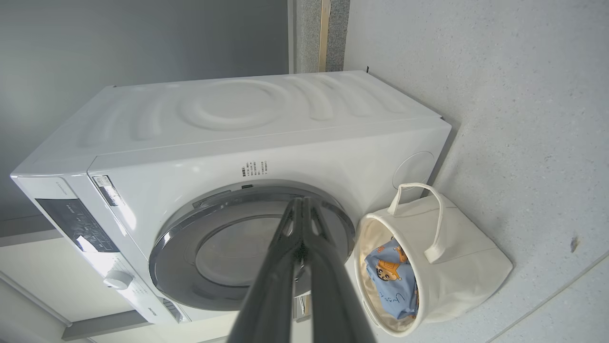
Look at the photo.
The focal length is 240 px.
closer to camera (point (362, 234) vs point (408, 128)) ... point (408, 128)
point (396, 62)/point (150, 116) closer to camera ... point (150, 116)
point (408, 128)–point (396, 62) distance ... 36.8 centimetres
